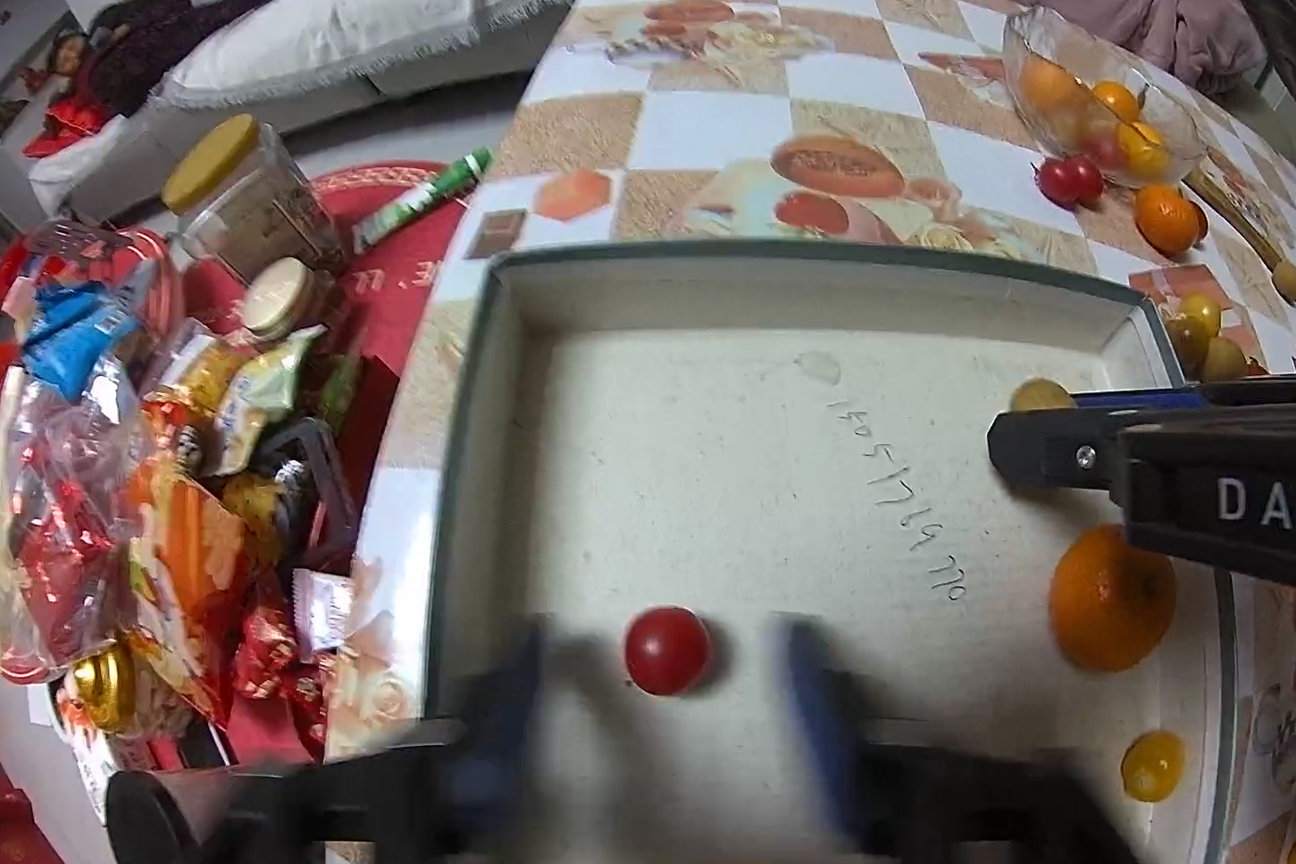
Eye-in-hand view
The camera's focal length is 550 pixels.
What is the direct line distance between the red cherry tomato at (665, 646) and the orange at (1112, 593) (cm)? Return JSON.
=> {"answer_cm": 10.9}
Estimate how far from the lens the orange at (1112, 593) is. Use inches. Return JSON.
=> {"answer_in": 3.9}
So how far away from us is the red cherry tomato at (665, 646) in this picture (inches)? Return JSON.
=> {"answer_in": 4.5}
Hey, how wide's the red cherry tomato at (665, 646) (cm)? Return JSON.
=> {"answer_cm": 1.9}
